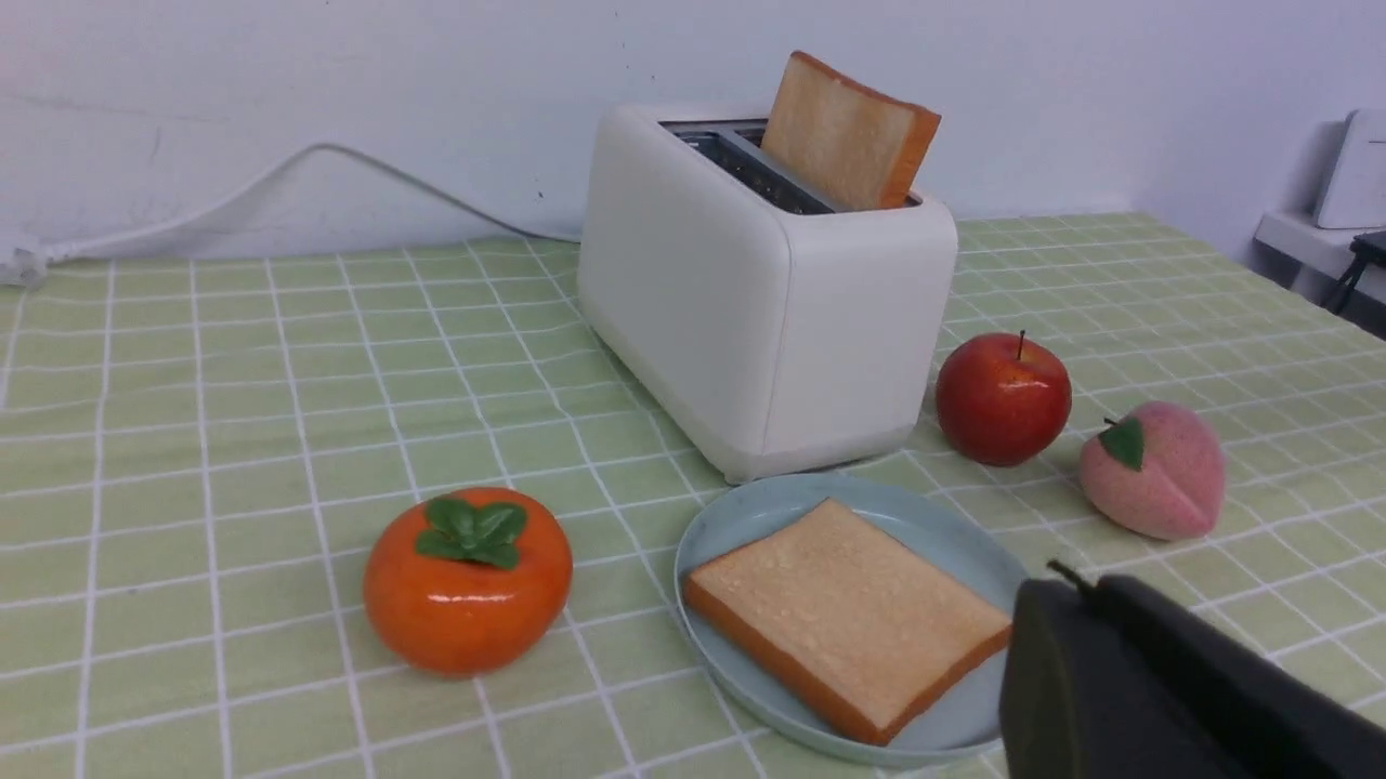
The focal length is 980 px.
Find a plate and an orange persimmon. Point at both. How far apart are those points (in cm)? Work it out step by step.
Plate: pixel (955, 731), depth ≈ 43.3 cm
Orange persimmon: pixel (469, 566), depth ≈ 40.1 cm
Gap in the image plane ≈ 22.1 cm
Depth gap = 43.3 − 40.1 = 3.2 cm
Total distance = √(gap in the image plane² + depth gap²) = √(22.1² + 3.2²) = 22.3 cm
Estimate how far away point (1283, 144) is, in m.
1.174
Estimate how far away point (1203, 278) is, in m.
0.983
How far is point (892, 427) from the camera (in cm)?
57.1
